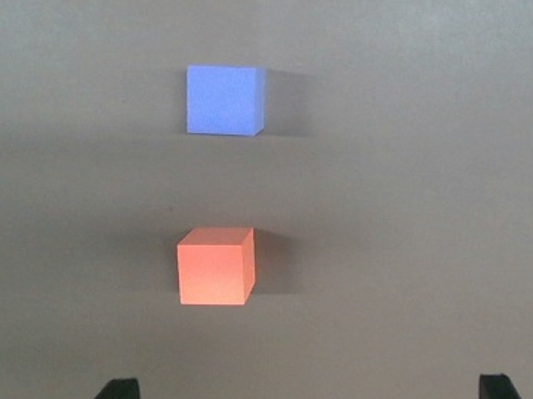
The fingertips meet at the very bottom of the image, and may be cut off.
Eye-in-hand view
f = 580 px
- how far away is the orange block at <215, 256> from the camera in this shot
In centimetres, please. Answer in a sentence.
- The orange block at <215, 256> has a depth from the camera of 54.0 cm.
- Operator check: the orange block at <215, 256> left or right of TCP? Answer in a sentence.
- Aligning the TCP with the orange block at <215, 256> requires a shift to the left.
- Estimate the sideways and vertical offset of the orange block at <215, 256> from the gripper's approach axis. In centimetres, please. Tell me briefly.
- Go 11.1 cm to the left and 5.7 cm down.
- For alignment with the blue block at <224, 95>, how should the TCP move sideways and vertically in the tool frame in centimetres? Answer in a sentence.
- Before approaching the blue block at <224, 95>, the arm must first move 9.5 cm to the left and 9.3 cm up.
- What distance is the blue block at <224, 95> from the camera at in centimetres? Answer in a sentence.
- The camera sees the blue block at <224, 95> at a depth of 50.4 cm.
